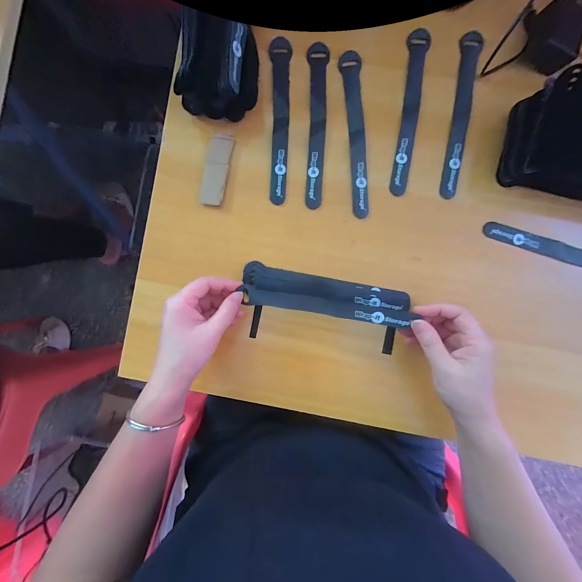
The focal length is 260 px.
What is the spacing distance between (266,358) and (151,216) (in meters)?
0.23

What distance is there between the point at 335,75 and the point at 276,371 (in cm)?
38.2

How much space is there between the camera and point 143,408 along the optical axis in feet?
0.80

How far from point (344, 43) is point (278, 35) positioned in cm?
8.6

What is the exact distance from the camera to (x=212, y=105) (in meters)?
0.31

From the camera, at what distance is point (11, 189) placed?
2.238 ft

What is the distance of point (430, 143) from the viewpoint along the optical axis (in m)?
0.33

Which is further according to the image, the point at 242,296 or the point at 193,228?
the point at 193,228

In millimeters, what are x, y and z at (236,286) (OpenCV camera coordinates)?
(-61, -5, 288)

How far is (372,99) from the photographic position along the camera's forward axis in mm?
331

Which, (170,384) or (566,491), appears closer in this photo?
(170,384)

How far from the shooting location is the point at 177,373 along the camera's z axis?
0.25 metres

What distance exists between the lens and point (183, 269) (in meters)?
0.33

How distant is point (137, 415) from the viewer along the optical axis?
24.2 centimetres

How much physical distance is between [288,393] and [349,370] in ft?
0.26

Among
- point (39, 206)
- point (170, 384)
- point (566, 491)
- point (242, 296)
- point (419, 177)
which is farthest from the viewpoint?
point (566, 491)

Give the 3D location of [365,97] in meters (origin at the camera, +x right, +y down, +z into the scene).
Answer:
(0.095, -0.247, 0.333)

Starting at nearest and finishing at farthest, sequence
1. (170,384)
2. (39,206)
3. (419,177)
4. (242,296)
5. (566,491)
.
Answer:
(170,384), (242,296), (419,177), (39,206), (566,491)

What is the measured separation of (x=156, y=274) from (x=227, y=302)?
0.374ft

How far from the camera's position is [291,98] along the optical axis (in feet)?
1.10

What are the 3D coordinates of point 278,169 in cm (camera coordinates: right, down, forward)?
(-1.6, -15.2, 32.5)

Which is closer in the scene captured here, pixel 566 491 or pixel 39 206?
pixel 39 206

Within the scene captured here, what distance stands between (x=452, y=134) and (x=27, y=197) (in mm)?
1004
